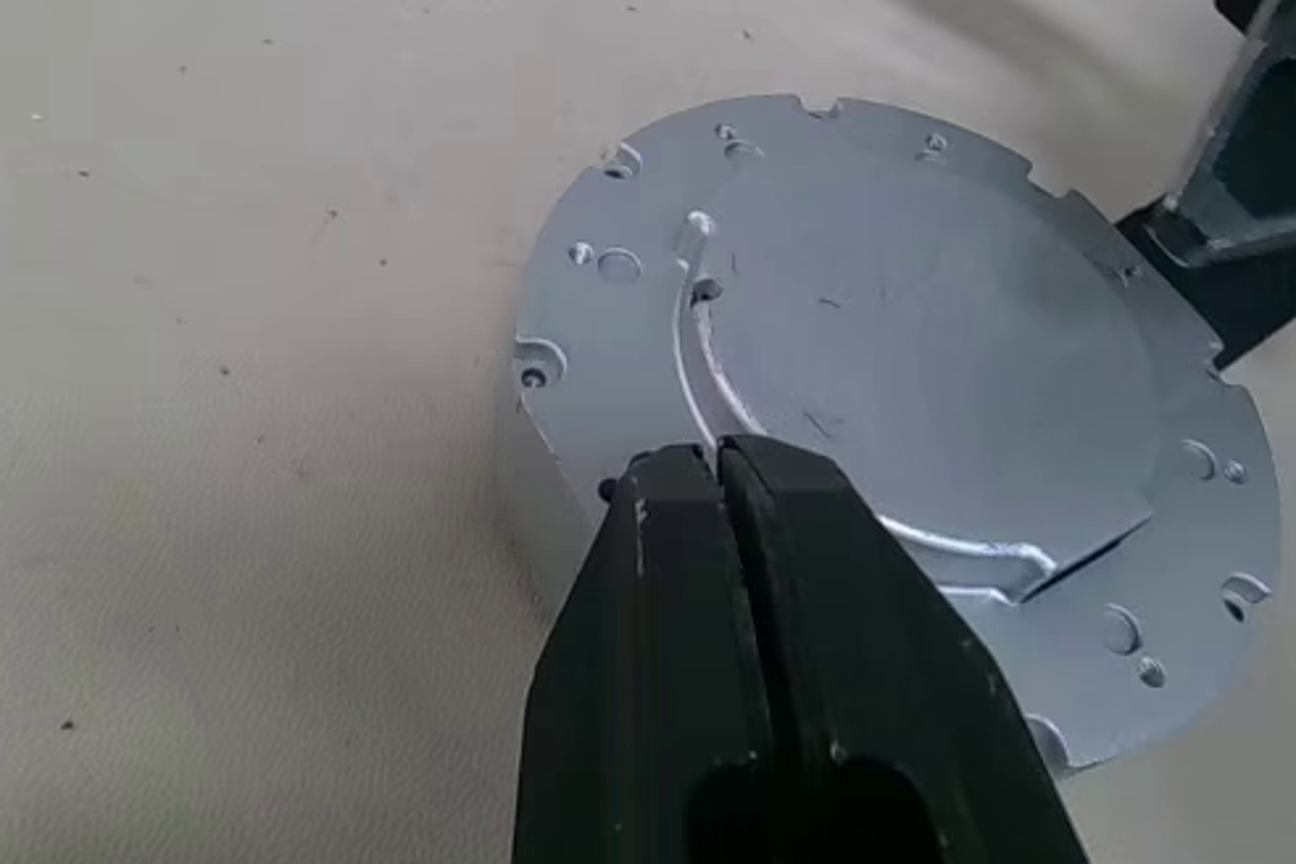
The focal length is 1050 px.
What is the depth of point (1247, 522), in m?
0.13
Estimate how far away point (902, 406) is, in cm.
12.9
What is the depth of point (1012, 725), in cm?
6.3
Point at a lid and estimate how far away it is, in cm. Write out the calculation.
Location: (915, 351)
Edge pixels: (553, 206), (1271, 589)
Span in pixels = √((1271 − 553)² + (589 − 206)²) = 814 px
Actual span ≈ 9.7 cm
Distance = focal length × actual span / span in pixels = 1050 × 9.7 / 814 = 12.5 cm
